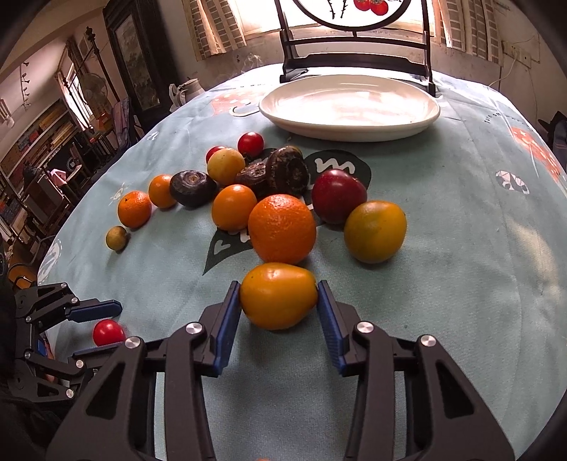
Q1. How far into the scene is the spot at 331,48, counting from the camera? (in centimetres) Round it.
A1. 79 cm or so.

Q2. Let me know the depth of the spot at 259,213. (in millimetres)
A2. It's about 130 mm away.

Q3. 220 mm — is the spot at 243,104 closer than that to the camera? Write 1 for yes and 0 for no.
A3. 0

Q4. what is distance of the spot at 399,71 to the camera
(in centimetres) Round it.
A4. About 34 cm from the camera.

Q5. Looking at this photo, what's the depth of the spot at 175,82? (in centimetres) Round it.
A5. The camera is 119 cm from the spot at 175,82.

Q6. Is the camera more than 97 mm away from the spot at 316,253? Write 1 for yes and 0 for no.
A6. 1

